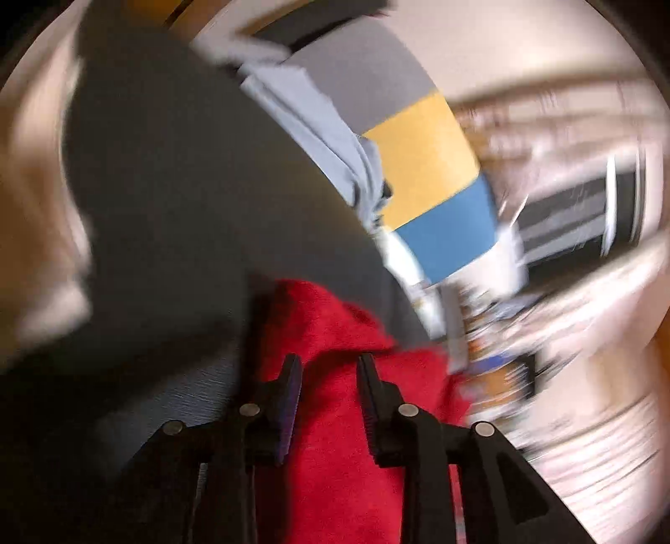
Prompt: Depth estimate for the light blue garment at pixel (331, 138), please.
Response: 550 mm.

Prompt: Depth estimate for the spot at (293, 75), please.
Response: 473 mm.

Prompt: Depth estimate for the dark table at pixel (168, 188), please.
Response: 121 mm.

